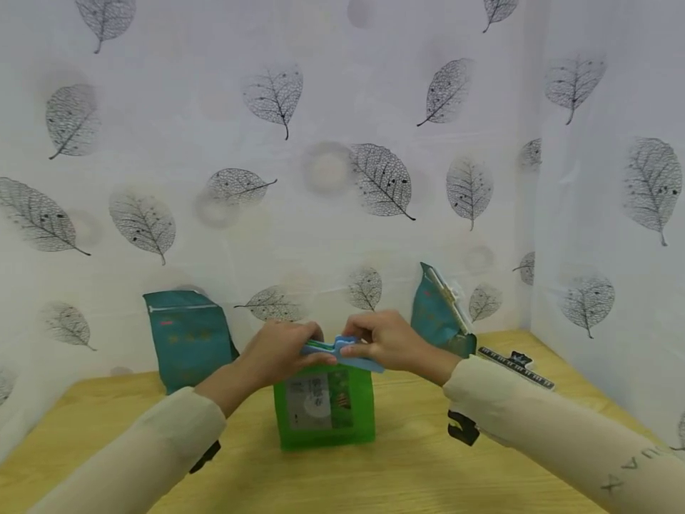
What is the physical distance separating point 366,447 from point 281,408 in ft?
0.49

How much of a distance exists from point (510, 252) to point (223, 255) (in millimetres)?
575

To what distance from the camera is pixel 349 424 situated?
1.661 feet

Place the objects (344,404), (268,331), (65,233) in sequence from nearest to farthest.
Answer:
(268,331) < (344,404) < (65,233)

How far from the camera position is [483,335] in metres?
0.77

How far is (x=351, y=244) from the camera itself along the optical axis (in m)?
0.64

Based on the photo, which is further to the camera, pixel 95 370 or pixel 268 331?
pixel 95 370

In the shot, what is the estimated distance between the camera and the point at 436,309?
25.09 inches

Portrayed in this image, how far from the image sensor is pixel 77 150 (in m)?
0.51

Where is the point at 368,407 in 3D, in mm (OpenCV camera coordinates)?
(39, 251, 510)

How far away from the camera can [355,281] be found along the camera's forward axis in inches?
26.39

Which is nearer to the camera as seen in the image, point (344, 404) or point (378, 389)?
point (344, 404)

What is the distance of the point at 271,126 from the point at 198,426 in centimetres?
46.0

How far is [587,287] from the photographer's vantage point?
0.62 meters

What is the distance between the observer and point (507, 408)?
33.4 cm

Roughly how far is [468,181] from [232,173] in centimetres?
42.0

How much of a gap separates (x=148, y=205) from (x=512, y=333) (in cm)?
79.2

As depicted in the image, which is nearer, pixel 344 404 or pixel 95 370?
pixel 344 404

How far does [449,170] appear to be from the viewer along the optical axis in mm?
613

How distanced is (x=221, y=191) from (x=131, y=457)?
42.1 centimetres

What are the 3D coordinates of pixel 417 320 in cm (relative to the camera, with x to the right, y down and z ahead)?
(15.0, 14.2, 68.3)

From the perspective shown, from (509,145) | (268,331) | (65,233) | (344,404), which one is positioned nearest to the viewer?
(268,331)

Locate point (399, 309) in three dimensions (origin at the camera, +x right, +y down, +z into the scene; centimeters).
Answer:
(12.1, 12.4, 72.3)
